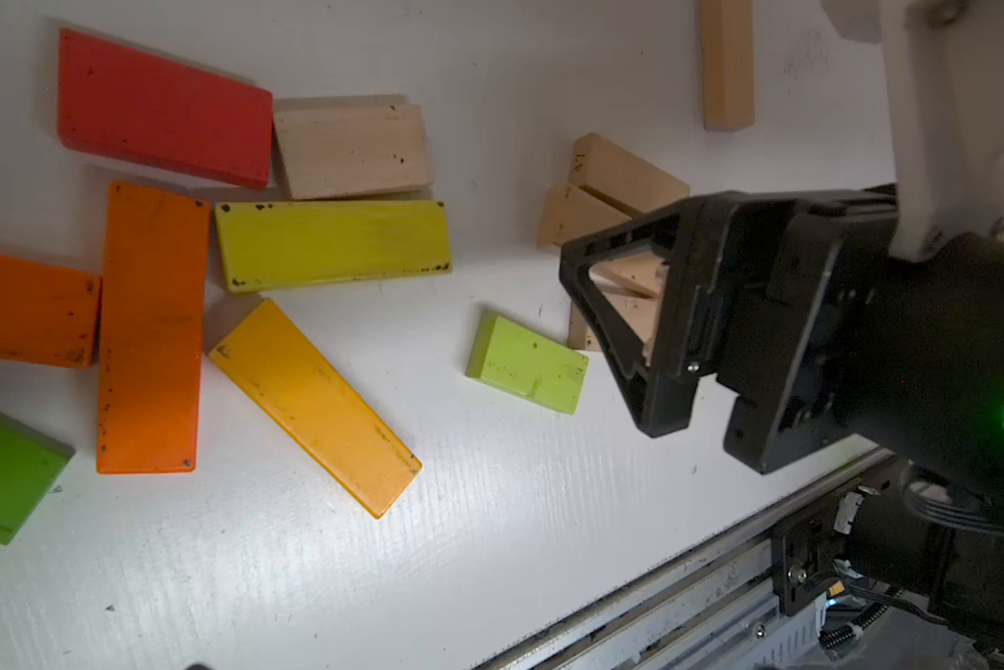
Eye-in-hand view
how long the yellow plank near 285,243 is? Tell me briefly.
My estimate is 87 mm.

In this picture, how far from the camera is the yellow plank near 285,243? Tell me briefly.
About 192 mm.

How far from the yellow plank near 285,243 is the orange plank near 34,322? Tell me briefly.
Roughly 78 mm in a straight line.

